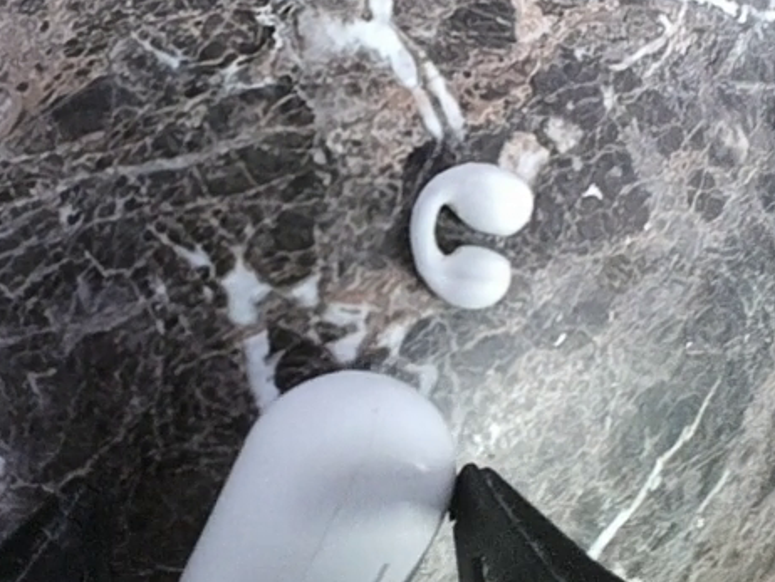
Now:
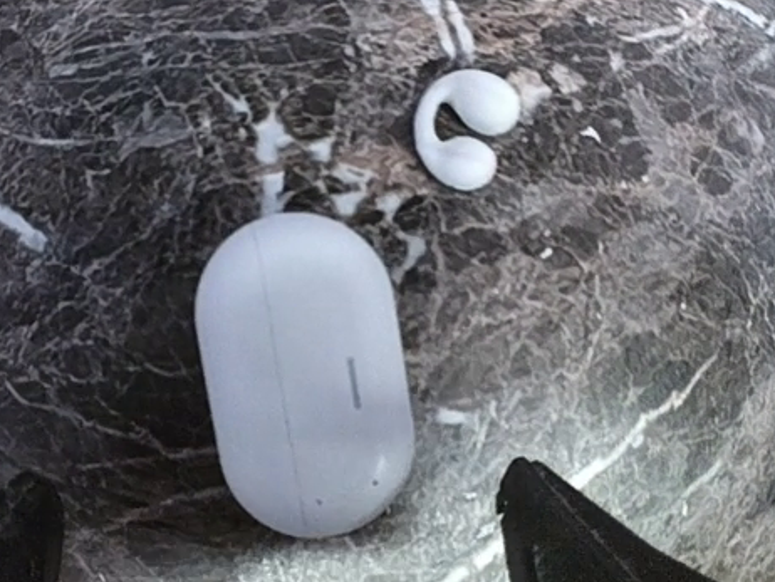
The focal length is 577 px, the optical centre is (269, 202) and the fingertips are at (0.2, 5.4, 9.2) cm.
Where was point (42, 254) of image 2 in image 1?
[4, 477]
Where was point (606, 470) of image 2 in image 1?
[630, 518]
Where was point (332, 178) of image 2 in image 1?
[325, 324]
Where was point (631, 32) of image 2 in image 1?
[620, 58]
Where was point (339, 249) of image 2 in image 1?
[386, 424]
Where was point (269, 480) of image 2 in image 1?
out of view
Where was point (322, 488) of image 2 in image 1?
out of view
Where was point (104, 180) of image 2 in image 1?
[53, 381]
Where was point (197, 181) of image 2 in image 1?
[165, 364]
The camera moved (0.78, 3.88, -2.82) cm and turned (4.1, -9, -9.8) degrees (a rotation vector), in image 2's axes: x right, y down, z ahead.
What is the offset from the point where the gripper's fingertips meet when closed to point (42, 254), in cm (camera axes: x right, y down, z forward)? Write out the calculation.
Match in image 1: (4, 477)
Lens distortion: too large to triangulate
Depth by eye ≈ 12.5 cm
Right of the camera ≈ -5.2 cm
Down from the camera ≈ 1.2 cm
Offset = (right, down, depth) − fingertips = (-5.2, 1.2, 12.5) − (0.2, 5.4, 9.2) = (-5.4, -4.2, 3.3) cm
Between the fingers? no
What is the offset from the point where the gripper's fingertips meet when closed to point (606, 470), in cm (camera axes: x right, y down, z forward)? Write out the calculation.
Match in image 1: (630, 518)
Lens distortion: too large to triangulate
Depth by eye ≈ 12.4 cm
Right of the camera ≈ 9.0 cm
Down from the camera ≈ 7.1 cm
Offset = (right, down, depth) − fingertips = (9.0, 7.1, 12.4) − (0.2, 5.4, 9.2) = (8.8, 1.7, 3.2) cm
Between the fingers? no
